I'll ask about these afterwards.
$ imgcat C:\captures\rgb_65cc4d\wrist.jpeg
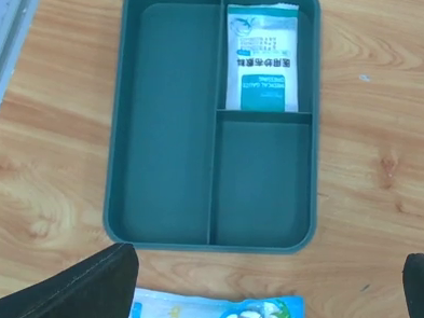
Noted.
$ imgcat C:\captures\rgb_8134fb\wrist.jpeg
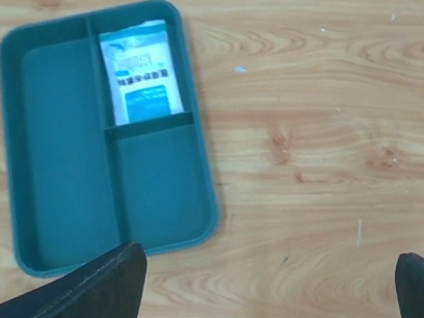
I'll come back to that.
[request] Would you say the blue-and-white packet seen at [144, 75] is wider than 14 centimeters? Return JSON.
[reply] {"result": false}
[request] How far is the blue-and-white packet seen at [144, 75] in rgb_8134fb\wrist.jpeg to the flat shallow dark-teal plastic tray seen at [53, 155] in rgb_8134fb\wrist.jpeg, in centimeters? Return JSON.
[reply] {"result_cm": 10.4}
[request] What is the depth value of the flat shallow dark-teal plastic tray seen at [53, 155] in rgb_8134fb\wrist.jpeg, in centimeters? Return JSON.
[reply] {"result_cm": 39.2}
